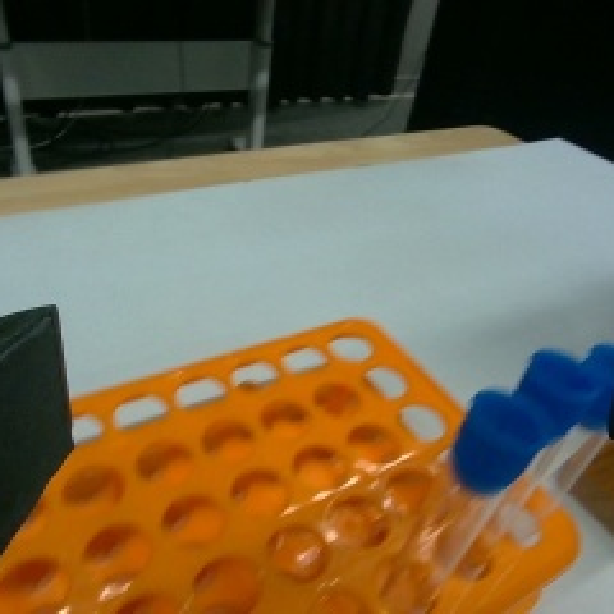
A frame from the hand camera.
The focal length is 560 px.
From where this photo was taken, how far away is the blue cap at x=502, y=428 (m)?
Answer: Approx. 0.11 metres
